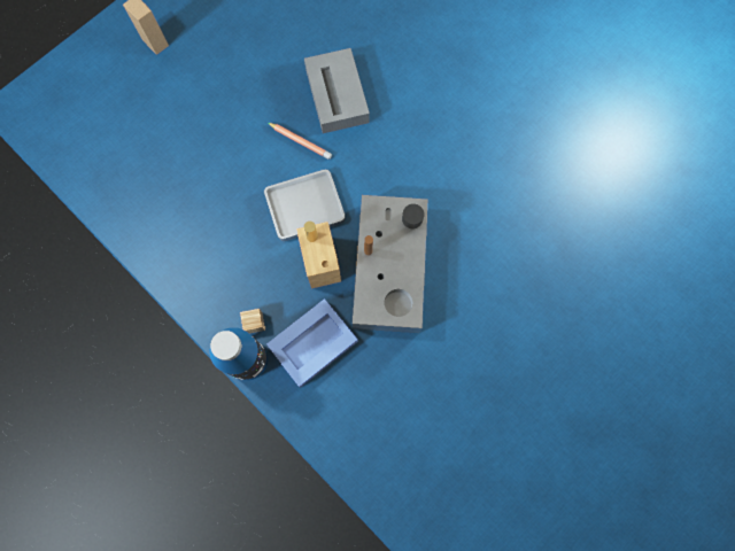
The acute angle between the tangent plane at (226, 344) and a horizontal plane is 0°.
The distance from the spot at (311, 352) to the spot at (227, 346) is 15 cm.
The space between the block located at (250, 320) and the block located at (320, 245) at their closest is 7 cm.
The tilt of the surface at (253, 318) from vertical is 89°.
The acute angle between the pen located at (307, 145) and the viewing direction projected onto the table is 61°.
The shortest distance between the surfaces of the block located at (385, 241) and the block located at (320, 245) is 2 cm.
